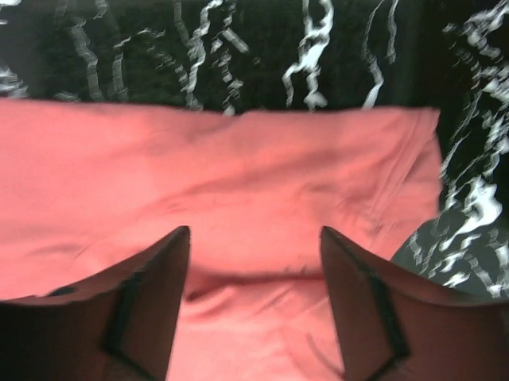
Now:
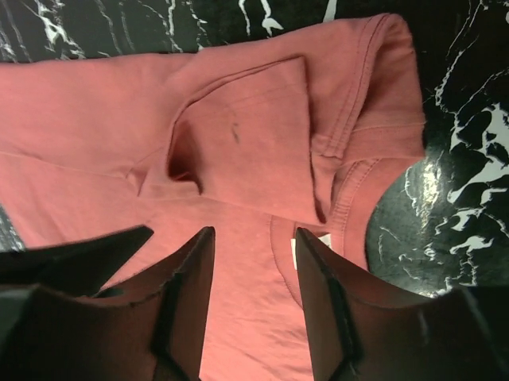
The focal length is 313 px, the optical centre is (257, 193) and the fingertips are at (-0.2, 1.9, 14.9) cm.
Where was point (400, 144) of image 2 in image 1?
[425, 207]
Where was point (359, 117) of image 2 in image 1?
[401, 185]
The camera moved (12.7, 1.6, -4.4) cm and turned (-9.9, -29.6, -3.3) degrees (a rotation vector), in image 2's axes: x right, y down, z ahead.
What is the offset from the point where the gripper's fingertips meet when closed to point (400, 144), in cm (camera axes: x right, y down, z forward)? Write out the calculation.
Same point in image 1: (425, 207)
Lens distortion: small
Without the rotation = (425, 207) rotated by (9.9, 29.6, 3.3) degrees = (757, 165)
Disparity in x = 757 - 400 = 357 px
Pixels from centre = 757 - 257 = 500 px
Depth = (focal length * move right - pixels from centre * move ahead) / disparity = (313 * 12.7 - 500 * (-4.4)) / 357 = (3975.1 - (-2200)) / 357 = 6175.1 / 357 = 17.3 cm
Right of the camera = (x - centre x) * depth / focal length = (400 - 257) * 17.3 / 313 = 7.9 cm
Down from the camera = (y - centre y) * depth / focal length = (144 - 193) * 17.3 / 313 = -2.7 cm
From the fingertips = (right, down, depth) - fingertips = (7.9, -2.7, 17.3) - (-0.2, 1.9, 14.9) = (8.1, -4.6, 2.4) cm
Would closing now pinch that exact spot? no
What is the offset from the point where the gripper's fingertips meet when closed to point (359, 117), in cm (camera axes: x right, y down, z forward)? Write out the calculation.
Same point in image 1: (401, 185)
Lens distortion: small
Without the rotation = (401, 185) rotated by (9.9, 29.6, 3.3) degrees = (704, 128)
Disparity in x = 704 - 359 = 345 px
Pixels from centre = 704 - 257 = 447 px
Depth = (focal length * move right - pixels from centre * move ahead) / disparity = (313 * 12.7 - 447 * (-4.4)) / 345 = (3975.1 - (-1966.8)) / 345 = 5941.9 / 345 = 17.2 cm
Right of the camera ≈ 5.7 cm
Down from the camera ≈ -4.3 cm
From the fingertips = (right, down, depth) - fingertips = (5.7, -4.3, 17.2) - (-0.2, 1.9, 14.9) = (5.9, -6.2, 2.3) cm
Would closing now pinch that exact spot? no
